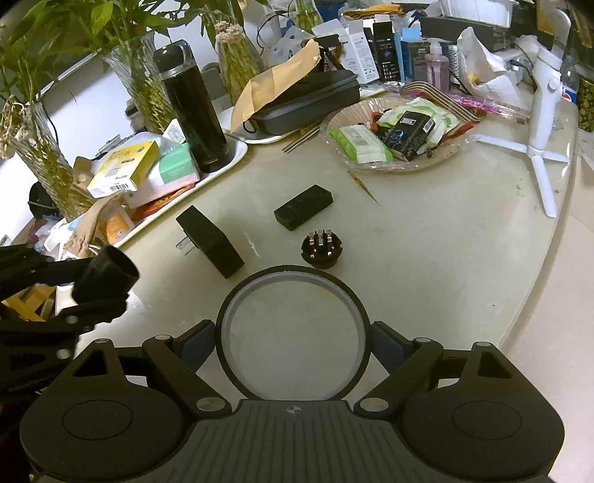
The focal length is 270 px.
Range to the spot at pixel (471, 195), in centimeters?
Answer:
It's about 29.2 centimeters away.
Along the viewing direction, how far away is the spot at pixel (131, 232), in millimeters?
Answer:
Approximately 381 millimeters.
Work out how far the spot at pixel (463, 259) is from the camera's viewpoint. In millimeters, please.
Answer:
It's roughly 244 millimeters from the lens.
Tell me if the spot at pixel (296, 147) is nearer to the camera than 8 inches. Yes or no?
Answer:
No.
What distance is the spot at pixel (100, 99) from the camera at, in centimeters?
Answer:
It's 70.7 centimeters away.
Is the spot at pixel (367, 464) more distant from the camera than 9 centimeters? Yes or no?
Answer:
No.
